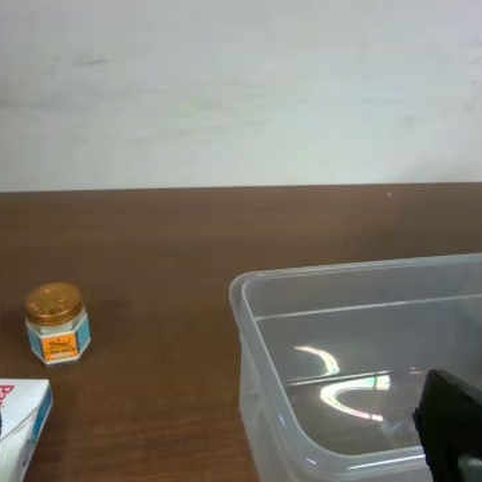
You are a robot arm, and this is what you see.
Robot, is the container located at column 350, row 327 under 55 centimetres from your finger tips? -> Yes.
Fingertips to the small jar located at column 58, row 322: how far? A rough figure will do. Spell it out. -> Twenty-four centimetres.
